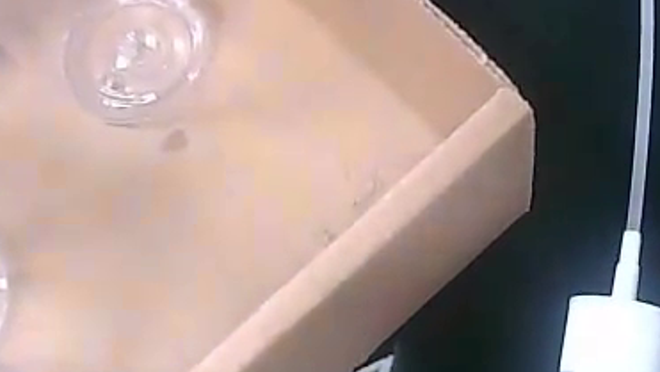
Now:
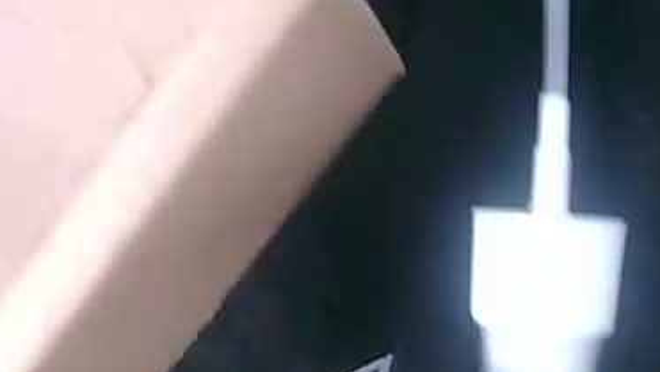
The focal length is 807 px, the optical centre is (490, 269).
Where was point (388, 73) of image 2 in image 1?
[523, 210]
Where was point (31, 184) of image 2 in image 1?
[255, 256]
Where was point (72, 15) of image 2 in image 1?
[310, 151]
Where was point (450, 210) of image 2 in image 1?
[554, 310]
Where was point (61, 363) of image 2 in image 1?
[305, 333]
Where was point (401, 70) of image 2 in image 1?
[530, 212]
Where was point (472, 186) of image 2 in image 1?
[571, 294]
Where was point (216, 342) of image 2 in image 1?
out of view
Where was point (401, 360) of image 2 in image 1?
out of view
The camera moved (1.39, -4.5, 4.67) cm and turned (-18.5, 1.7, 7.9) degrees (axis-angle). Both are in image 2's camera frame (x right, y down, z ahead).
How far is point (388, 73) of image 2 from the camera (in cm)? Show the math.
Same point in image 1: (523, 210)
Lens distortion: small
Without the rotation = (523, 210) rotated by (18.5, -1.7, -7.9) degrees = (472, -70)
Shift in y = -70 - 73 = -143 px
Pixels from centre = -70 - 269 = -339 px
Depth = (focal length * move down - pixels from centre * move ahead) / shift = (807 * (-4.5) - (-339) * 4.67) / (-143) = (-3631.5 - (-1583.13)) / (-143) = -2048.37 / (-143) = 14.3 cm
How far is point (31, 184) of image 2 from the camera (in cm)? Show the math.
Same point in image 1: (255, 256)
Lens distortion: small
Without the rotation = (255, 256) rotated by (18.5, -1.7, -7.9) degrees = (197, 21)
Shift in x = 197 - 31 = 166 px
Pixels from centre = 197 - 490 = -293 px
Depth = (focal length * move right - pixels from centre * move ahead) / shift = (807 * 1.39 - (-293) * 4.67) / 166 = (1121.73 - (-1368.31)) / 166 = 2490.04 / 166 = 15.0 cm
